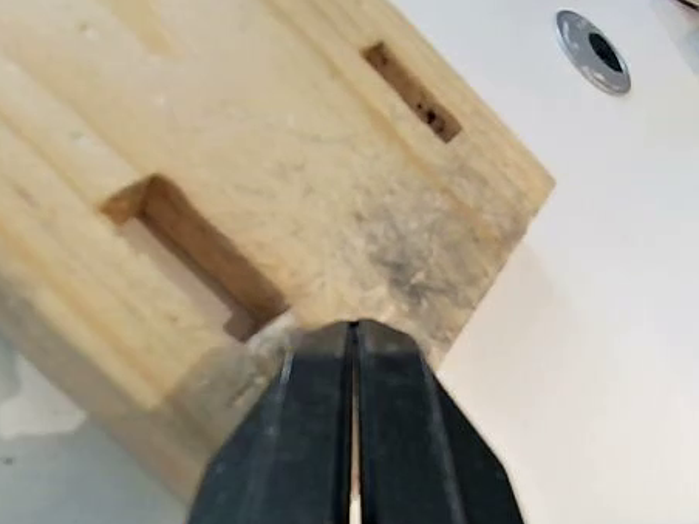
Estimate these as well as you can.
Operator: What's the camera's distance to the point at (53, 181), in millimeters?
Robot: 93 millimeters
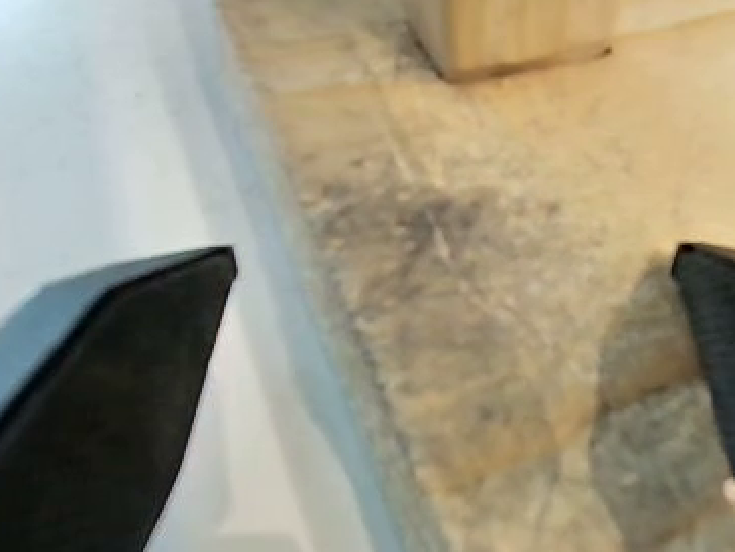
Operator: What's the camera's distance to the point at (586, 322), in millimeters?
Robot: 94 millimeters
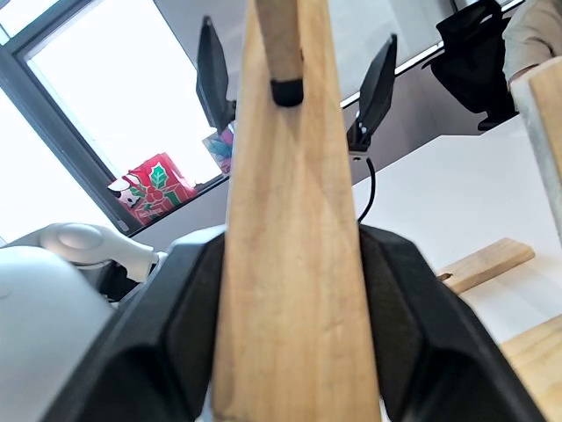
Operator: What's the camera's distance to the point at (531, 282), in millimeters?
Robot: 303 millimeters
